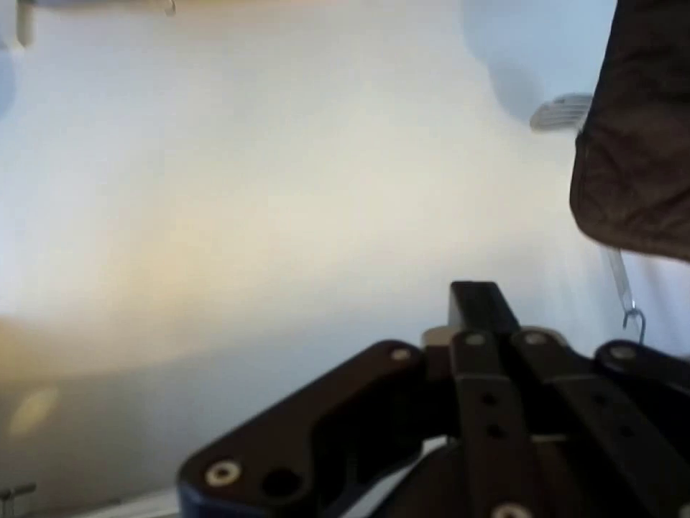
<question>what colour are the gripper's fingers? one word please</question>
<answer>black</answer>
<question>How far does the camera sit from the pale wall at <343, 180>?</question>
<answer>~776mm</answer>
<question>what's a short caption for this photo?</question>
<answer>robot gripper near a kitchen wall</answer>
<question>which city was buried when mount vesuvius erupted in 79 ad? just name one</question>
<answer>pompeii</answer>
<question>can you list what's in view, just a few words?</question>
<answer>gripper, dark cloth item, metal utensil, hook, wall</answer>
